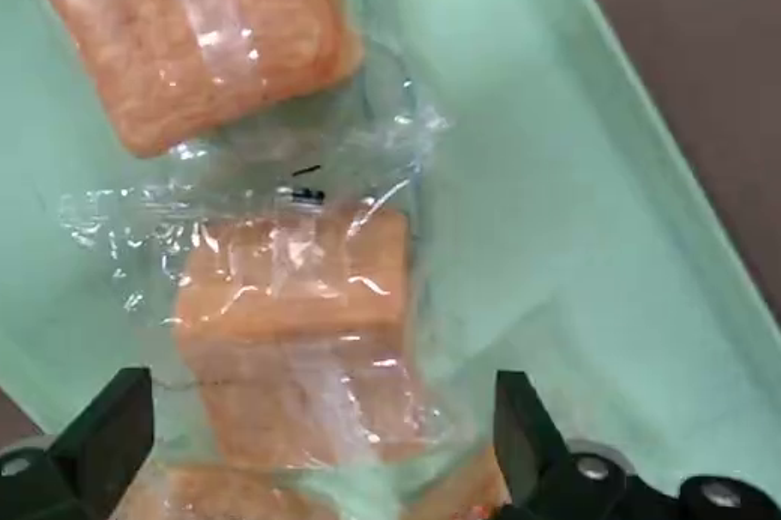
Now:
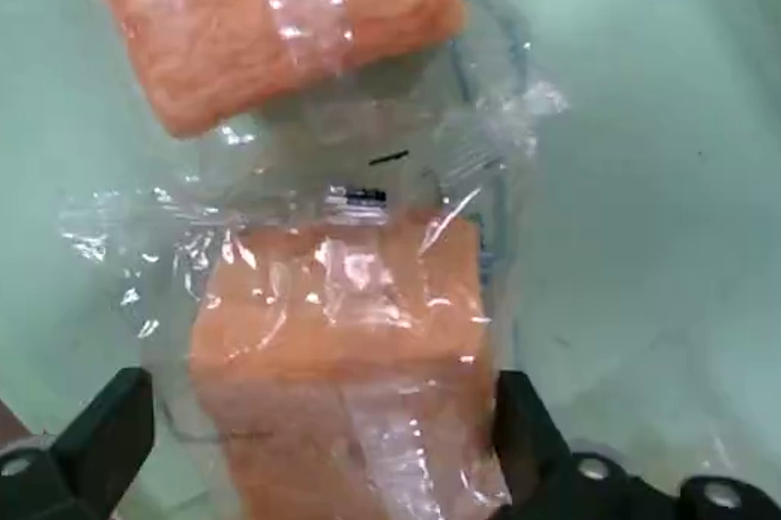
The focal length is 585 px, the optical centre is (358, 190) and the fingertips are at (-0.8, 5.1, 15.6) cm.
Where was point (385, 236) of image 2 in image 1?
[320, 227]
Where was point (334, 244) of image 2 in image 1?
[279, 233]
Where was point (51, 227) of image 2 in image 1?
[39, 222]
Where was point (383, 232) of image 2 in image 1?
[319, 224]
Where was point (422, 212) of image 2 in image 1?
[350, 208]
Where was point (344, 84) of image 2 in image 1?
[264, 118]
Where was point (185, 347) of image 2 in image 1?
[164, 316]
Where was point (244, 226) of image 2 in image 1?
[206, 219]
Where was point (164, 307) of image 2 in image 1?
[146, 283]
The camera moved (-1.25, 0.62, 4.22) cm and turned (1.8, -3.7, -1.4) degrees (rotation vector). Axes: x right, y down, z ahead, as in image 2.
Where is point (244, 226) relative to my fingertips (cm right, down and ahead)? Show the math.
In image 1: (206, 219)
Lens distortion: small
With the camera's turn undone = (206, 219) rotated by (-1.8, 3.7, 1.4) degrees = (245, 234)
Parallax in y = 234 - 226 = 8 px, too small to triangulate
Depth ≈ 14.4 cm
Right of the camera = (x - centre x) * depth / focal length = (244 - 358) * 14.4 / 585 = -2.8 cm
Down from the camera = (y - centre y) * depth / focal length = (226 - 190) * 14.4 / 585 = 0.9 cm
From the fingertips = (right, down, depth) - fingertips = (-2.8, 0.9, 14.4) - (-0.8, 5.1, 15.6) = (-2.0, -4.2, -1.2) cm
Between the fingers? no
